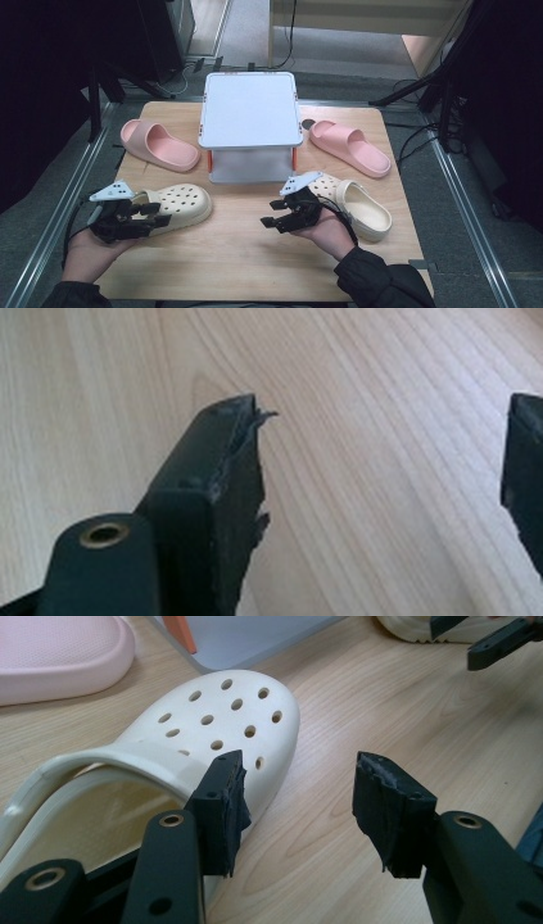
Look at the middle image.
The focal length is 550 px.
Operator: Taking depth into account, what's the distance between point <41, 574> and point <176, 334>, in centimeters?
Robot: Roughly 10.4 centimeters.
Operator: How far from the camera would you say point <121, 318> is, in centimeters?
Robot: Roughly 24.6 centimeters.
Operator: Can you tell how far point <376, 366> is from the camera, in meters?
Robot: Roughly 0.193 meters.
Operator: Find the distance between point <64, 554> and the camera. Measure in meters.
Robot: Roughly 0.068 meters.
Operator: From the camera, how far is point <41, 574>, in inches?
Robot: Roughly 8.1 inches.
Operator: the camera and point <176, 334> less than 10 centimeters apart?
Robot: No.
